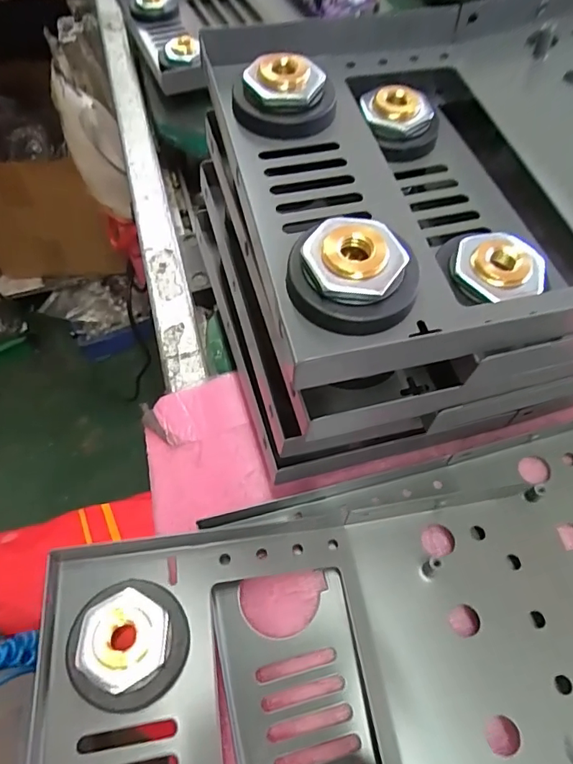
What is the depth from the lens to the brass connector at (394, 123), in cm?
19.5
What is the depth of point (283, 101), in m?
0.168
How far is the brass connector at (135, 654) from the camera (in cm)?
16.1
